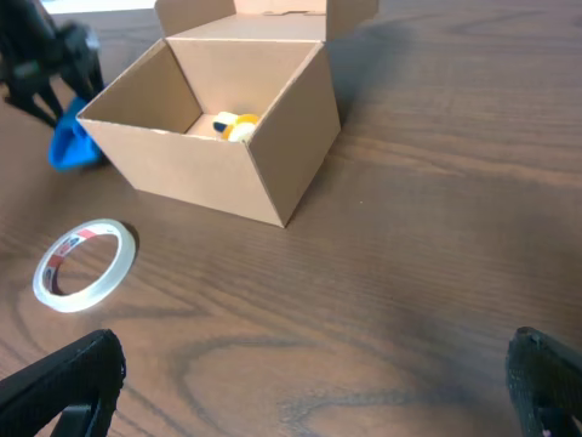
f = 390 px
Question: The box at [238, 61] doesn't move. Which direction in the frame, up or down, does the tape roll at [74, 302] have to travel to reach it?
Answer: up

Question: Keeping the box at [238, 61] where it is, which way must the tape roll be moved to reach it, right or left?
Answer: right

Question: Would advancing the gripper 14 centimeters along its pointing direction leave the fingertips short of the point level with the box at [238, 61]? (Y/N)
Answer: Y

